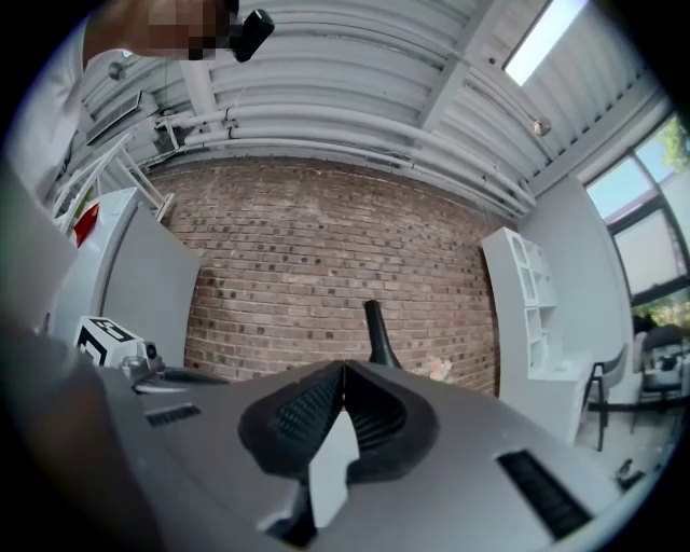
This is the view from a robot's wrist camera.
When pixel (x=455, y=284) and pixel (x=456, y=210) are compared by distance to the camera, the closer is pixel (x=455, y=284).
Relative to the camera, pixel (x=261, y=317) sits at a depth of 79.6 centimeters.
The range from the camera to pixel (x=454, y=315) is 101.8 centimeters.
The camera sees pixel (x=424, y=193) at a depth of 137.0 centimeters.
